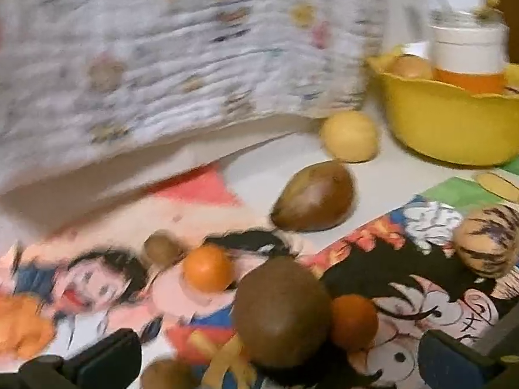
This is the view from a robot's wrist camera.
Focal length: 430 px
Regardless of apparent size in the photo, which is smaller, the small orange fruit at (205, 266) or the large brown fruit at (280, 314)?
The small orange fruit.

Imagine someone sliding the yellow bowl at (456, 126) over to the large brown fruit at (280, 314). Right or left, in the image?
Left.

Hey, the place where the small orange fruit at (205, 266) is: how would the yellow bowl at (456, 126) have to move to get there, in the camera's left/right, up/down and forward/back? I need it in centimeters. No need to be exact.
Left 22 cm / down 13 cm / back 11 cm.

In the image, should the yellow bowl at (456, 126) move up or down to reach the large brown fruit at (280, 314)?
Down.

